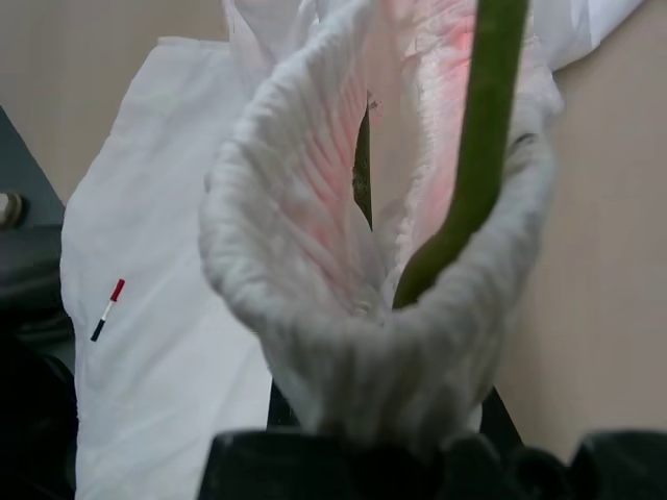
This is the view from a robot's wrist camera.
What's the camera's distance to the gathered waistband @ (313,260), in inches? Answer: 5.1
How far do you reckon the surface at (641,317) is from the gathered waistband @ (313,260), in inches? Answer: 6.7
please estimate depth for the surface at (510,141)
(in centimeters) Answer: 10.8
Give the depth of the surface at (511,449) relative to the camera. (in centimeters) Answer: 6.5
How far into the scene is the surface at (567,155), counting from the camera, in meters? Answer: 0.219
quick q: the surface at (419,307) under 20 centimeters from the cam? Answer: yes
